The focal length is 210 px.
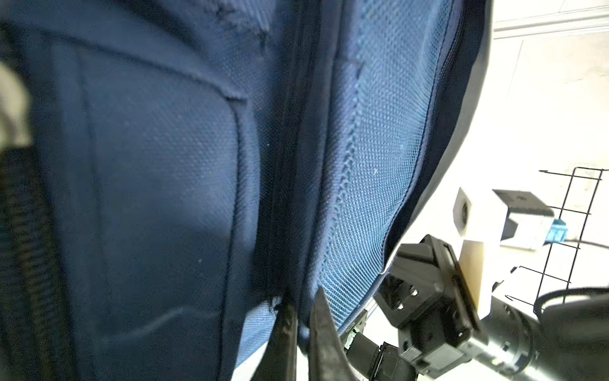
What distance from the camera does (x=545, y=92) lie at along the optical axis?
0.542 m

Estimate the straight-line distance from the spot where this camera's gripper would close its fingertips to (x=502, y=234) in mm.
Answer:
146

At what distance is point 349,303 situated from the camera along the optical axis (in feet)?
0.338

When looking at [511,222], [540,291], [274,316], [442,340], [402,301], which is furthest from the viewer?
[540,291]

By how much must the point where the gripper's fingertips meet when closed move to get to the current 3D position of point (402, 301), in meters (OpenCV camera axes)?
(0.087, 0.046, 0.091)

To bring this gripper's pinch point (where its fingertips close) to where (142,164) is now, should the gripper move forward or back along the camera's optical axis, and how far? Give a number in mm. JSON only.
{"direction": "back", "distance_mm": 42}

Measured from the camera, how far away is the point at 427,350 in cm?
17.0

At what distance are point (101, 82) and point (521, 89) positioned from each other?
843mm

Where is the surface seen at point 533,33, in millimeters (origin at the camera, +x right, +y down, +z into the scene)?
(592, -356, 548)

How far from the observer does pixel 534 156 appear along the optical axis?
1.810 feet

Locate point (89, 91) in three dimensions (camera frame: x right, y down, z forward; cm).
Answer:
(-4.5, -1.7, 4.4)

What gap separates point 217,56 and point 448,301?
21.1 cm

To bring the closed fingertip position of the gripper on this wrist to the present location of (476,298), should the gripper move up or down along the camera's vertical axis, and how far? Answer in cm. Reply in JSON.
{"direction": "down", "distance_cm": 3.0}

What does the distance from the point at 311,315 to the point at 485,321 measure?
159mm

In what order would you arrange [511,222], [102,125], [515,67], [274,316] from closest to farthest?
[102,125]
[274,316]
[511,222]
[515,67]

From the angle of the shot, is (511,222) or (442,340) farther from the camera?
(442,340)

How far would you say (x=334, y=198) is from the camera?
2.95 inches

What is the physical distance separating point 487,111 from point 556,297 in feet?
1.994

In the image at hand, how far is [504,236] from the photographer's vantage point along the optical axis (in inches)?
5.69

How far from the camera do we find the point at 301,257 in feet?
0.259

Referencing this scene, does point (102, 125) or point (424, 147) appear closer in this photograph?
point (102, 125)

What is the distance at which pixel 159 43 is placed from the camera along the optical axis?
0.048m

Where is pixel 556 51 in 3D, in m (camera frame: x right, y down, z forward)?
(0.634, -0.303, 0.532)

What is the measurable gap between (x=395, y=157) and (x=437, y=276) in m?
0.134

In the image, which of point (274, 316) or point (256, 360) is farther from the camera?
point (256, 360)

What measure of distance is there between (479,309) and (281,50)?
8.00 inches

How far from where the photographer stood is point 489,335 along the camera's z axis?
0.505ft
